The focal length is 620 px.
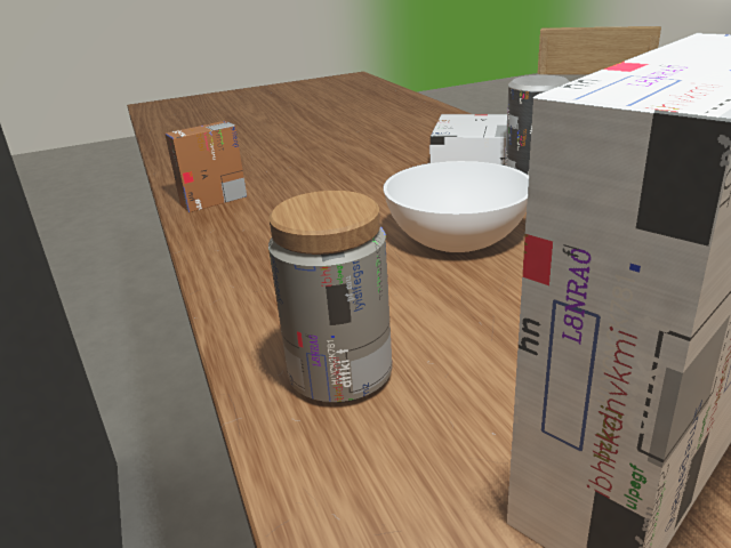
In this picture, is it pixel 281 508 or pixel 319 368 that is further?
pixel 319 368

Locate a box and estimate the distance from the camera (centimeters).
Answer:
[206,164], 71.8 centimeters

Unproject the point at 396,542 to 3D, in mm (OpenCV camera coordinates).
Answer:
(16, 135, 312)

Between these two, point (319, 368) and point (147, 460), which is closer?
point (319, 368)

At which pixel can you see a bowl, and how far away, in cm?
(457, 195), 65.7 cm

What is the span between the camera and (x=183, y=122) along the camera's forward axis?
1.12 m

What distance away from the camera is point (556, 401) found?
0.860 feet

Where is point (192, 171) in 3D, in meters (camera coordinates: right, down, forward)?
(-0.198, -0.117, 0.712)

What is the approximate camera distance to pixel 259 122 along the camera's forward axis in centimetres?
108.3

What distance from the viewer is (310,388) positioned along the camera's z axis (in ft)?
1.32

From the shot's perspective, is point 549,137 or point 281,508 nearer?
point 549,137

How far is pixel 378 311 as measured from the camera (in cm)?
38.7

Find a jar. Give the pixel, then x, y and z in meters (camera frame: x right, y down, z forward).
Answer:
(331, 293), at (-0.020, 0.012, 0.364)

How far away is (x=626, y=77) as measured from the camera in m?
0.23

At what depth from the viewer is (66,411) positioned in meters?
1.18

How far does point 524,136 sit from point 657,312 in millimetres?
494

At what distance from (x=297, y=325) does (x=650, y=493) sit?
0.21 metres

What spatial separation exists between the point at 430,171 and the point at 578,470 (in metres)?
0.43

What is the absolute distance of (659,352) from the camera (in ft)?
0.72

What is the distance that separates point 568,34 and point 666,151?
7.889ft
